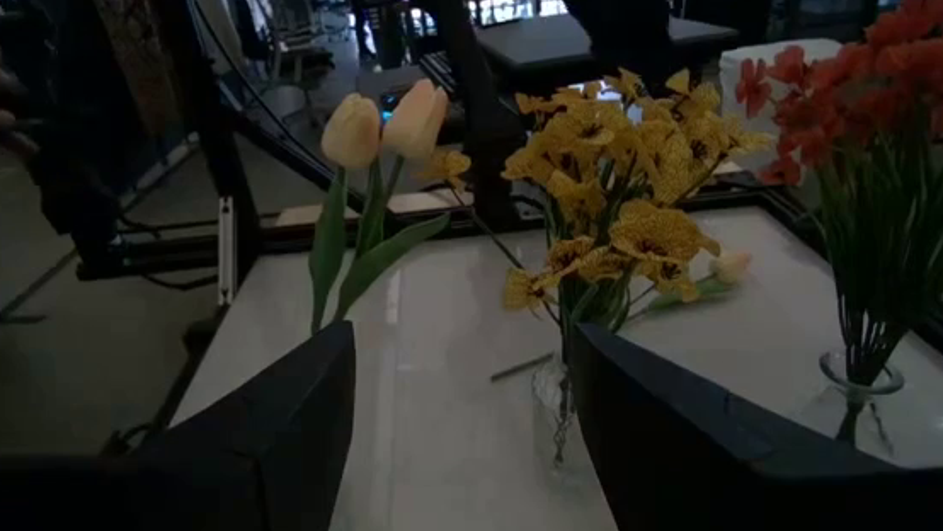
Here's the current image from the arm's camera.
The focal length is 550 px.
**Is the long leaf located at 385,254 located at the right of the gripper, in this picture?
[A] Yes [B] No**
[B]

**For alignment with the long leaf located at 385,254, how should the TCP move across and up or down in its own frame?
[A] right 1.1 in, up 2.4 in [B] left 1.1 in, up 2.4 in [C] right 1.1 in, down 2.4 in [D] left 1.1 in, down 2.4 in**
[D]

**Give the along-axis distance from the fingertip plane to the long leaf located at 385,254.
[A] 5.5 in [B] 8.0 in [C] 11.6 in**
[B]

